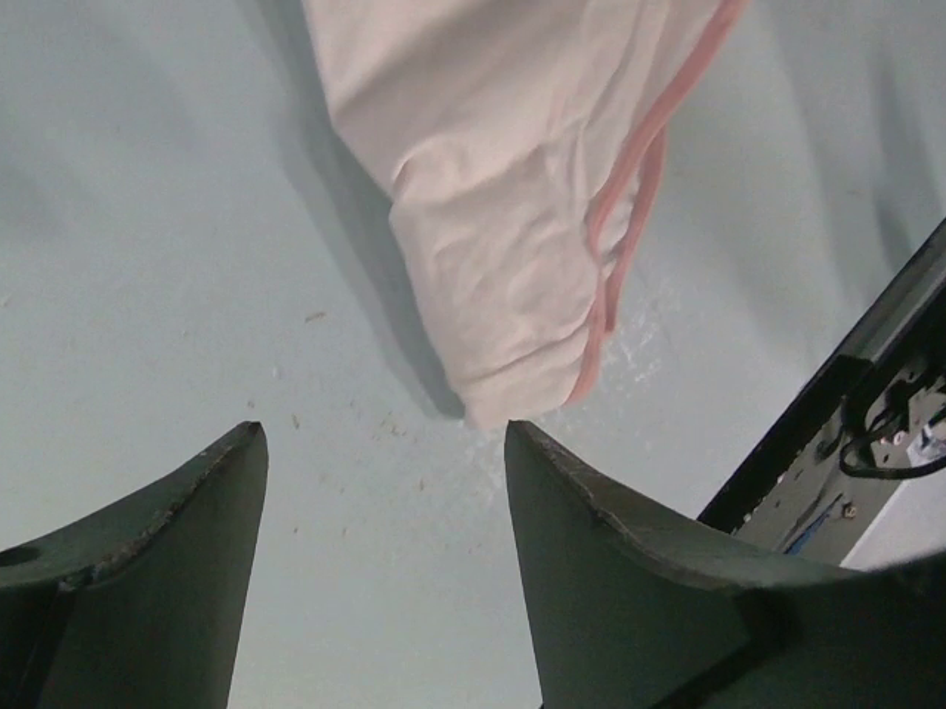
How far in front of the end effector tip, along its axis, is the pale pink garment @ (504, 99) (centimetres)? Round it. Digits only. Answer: 12
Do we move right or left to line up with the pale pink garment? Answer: right
